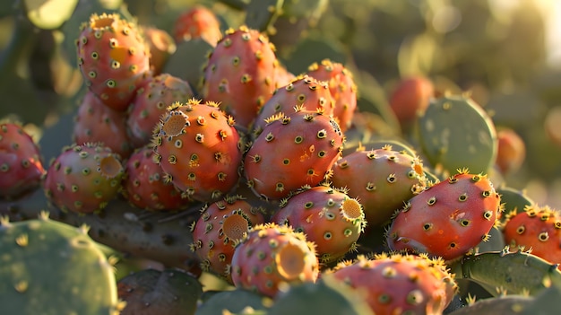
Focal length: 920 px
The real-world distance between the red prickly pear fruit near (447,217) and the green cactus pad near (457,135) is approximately one hundred eighty-three millimetres.
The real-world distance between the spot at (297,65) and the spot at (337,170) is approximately two hundred fifty-nine millimetres.
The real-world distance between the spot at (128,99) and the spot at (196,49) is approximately eighty-six millimetres.
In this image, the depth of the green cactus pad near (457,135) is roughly seven hundred forty-one millimetres.
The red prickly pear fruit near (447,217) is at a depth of five hundred seventy-one millimetres.
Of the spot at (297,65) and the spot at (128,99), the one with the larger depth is the spot at (297,65).
